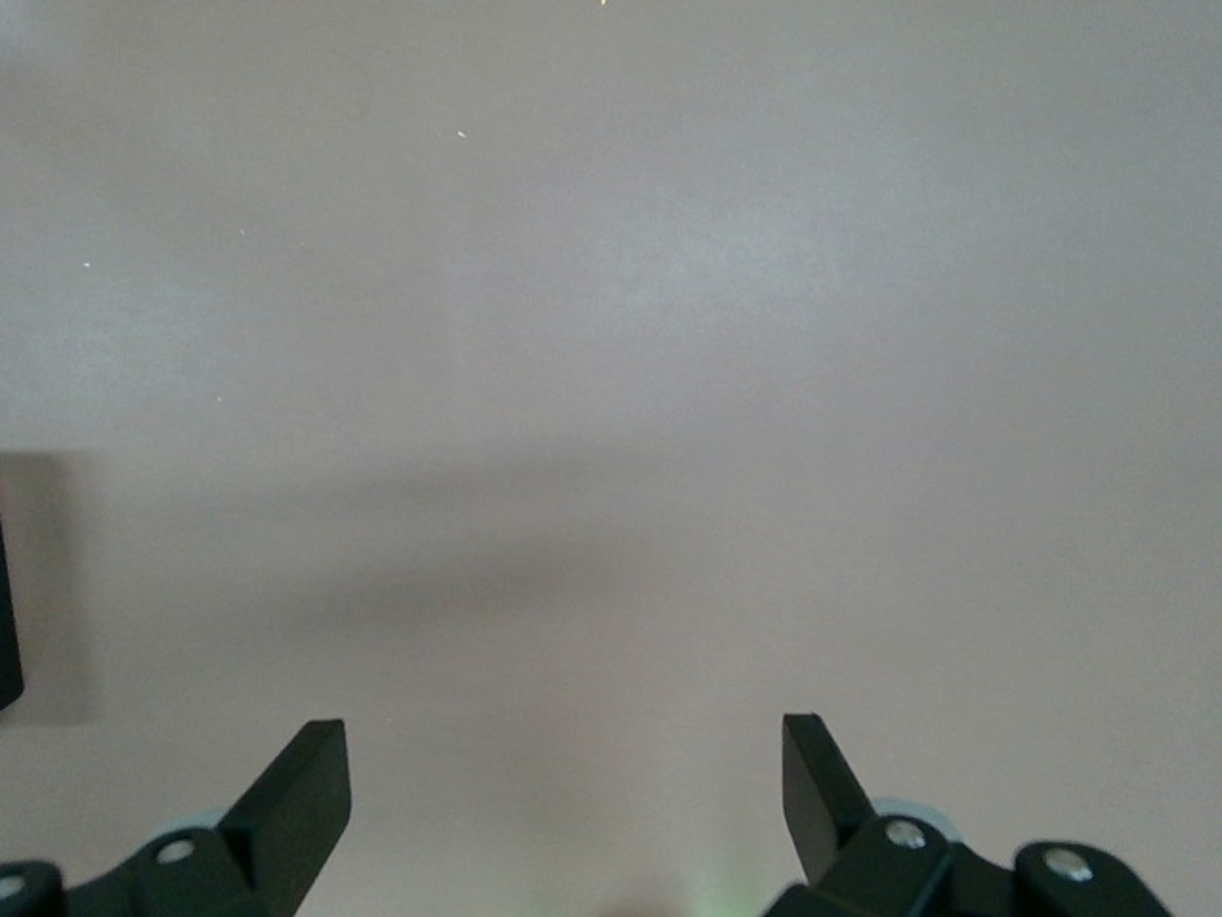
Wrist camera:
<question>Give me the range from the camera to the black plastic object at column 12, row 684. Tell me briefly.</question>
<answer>It's roughly 0.659 meters from the lens.</answer>
